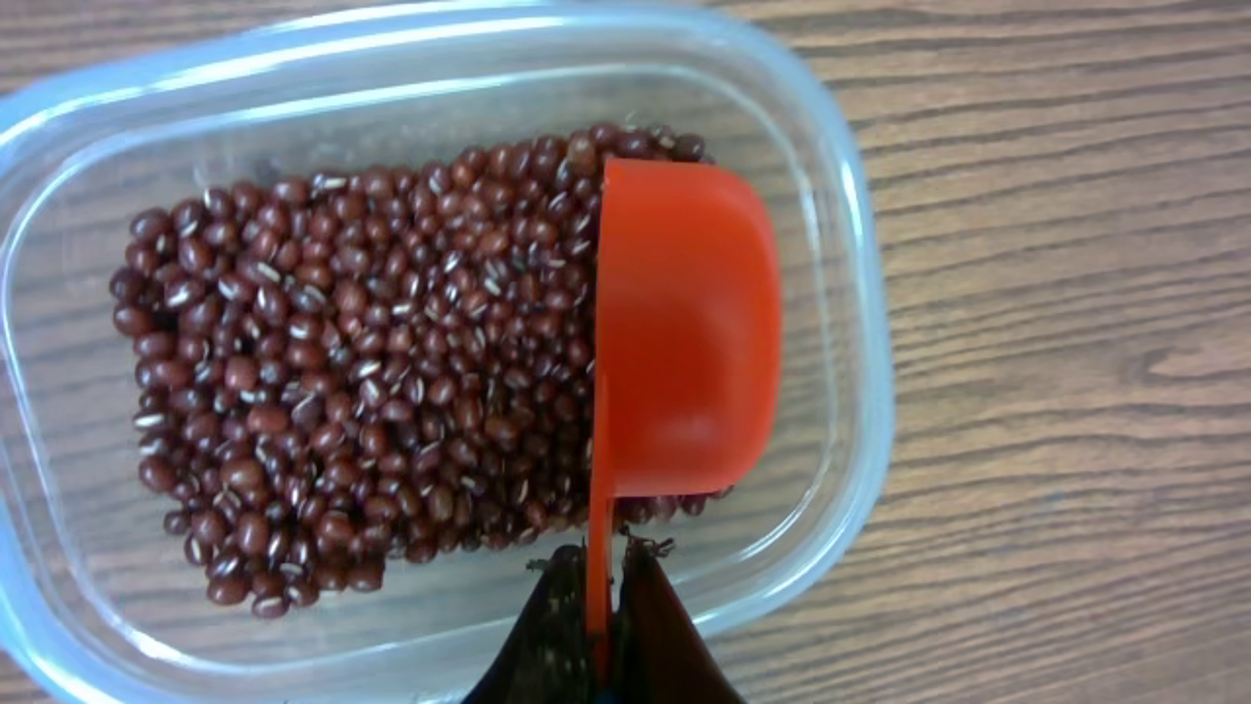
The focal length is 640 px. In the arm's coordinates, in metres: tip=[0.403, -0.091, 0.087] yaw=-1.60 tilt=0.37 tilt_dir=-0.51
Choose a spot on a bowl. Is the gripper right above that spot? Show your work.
Bowl: at (388, 85)
Going straight down, the gripper lands at: (577, 470)
Offset right in the picture ≈ -0.048 m
Offset up in the picture ≈ 0.097 m
Picture right, in the arm's axes = (cos(yaw), sin(yaw)) = (cos(-1.60), sin(-1.60)) = (-0.029, -1.000)
Picture up, in the arm's axes = (-sin(yaw), cos(yaw)) = (1.000, -0.029)
Move = offset right × picture right + offset up × picture up = -0.048 × (-0.029, -1.000) + 0.097 × (1.000, -0.029) = (0.098, 0.045) m
New position = tip + move = (0.403, -0.091) + (0.098, 0.045) = (0.501, -0.046) m
Distance to move = √(0.098² + 0.045²) = 0.108 m
Lined up (within 0.02 m)? 0.108 ≥ 0.02, so no
